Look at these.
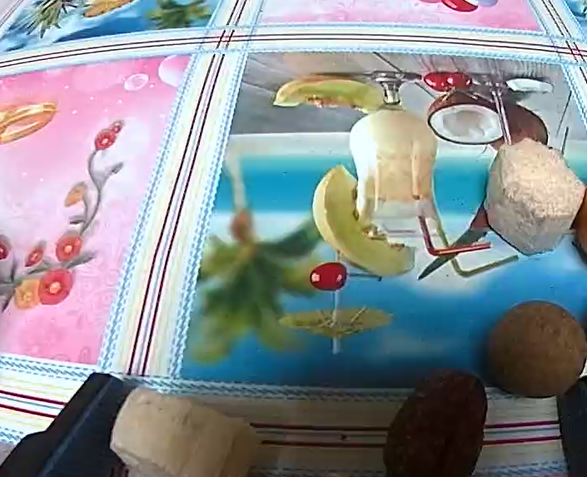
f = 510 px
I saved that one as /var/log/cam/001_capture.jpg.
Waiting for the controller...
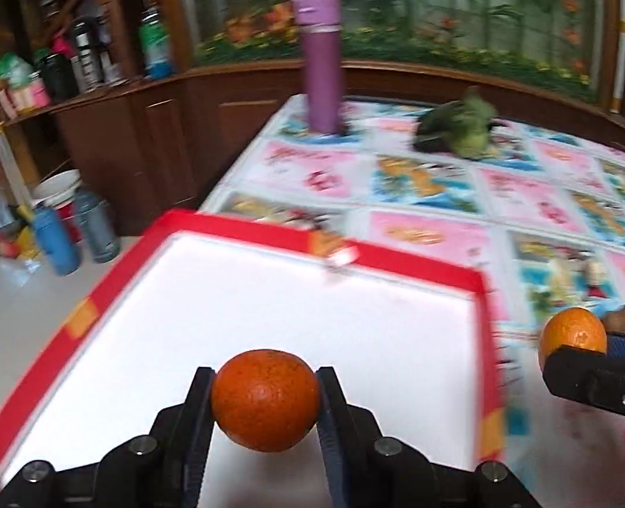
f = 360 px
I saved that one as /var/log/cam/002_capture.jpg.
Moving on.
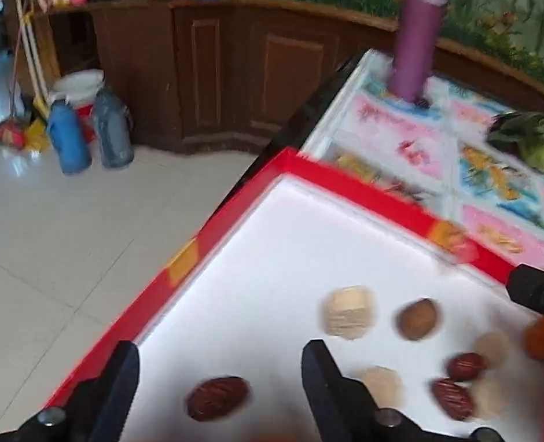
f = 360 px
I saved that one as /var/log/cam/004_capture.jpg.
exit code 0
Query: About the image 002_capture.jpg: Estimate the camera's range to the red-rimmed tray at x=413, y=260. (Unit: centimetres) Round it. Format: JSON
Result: {"estimate_cm": 25}
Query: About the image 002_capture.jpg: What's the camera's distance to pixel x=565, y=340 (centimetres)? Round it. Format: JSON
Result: {"estimate_cm": 12}
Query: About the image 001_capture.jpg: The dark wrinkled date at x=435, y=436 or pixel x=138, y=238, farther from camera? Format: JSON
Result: {"estimate": "pixel x=138, y=238"}
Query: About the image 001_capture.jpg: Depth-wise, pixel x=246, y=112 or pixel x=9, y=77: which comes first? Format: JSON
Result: {"estimate": "pixel x=246, y=112"}
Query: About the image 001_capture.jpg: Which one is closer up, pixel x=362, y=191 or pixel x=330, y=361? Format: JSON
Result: {"estimate": "pixel x=330, y=361"}
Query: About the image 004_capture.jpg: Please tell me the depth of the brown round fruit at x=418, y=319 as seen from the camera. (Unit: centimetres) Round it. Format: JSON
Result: {"estimate_cm": 18}
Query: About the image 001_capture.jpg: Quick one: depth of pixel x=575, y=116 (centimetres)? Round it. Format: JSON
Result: {"estimate_cm": 16}
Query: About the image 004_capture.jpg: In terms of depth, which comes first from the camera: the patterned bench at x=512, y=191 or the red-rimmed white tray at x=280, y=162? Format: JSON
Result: {"estimate": "red-rimmed white tray"}
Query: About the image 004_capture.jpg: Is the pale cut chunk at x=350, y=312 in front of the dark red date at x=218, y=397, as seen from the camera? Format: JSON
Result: {"estimate": false}
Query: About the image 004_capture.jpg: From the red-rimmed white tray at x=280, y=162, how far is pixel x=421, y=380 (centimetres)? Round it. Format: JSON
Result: {"estimate_cm": 17}
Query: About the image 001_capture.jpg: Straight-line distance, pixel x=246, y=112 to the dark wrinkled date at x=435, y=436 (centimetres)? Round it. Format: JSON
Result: {"estimate_cm": 12}
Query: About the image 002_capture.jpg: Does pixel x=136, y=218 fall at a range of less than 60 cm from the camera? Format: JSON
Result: {"estimate": false}
